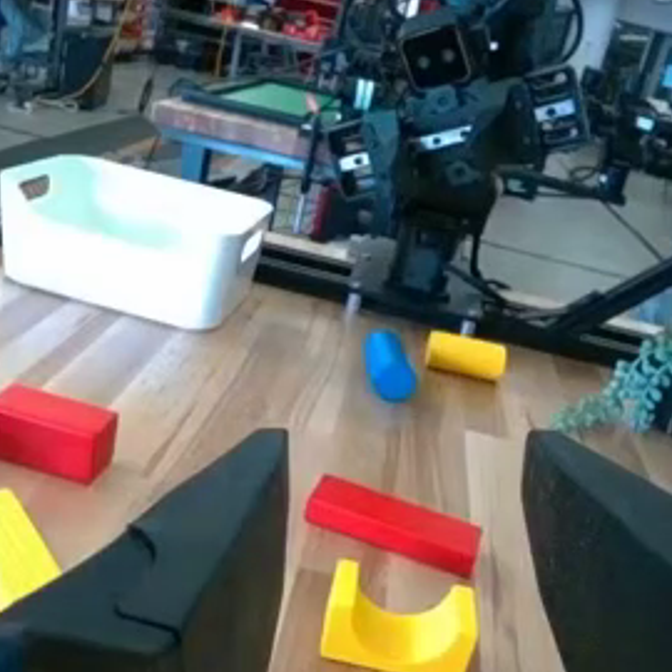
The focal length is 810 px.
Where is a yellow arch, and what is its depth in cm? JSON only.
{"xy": [416, 645], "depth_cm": 34.3}
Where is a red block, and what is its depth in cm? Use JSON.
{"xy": [354, 511], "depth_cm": 41.9}
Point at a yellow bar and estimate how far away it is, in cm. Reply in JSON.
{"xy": [11, 558], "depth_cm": 33.2}
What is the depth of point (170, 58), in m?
4.415
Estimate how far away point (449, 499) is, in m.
0.481
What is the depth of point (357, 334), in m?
0.695
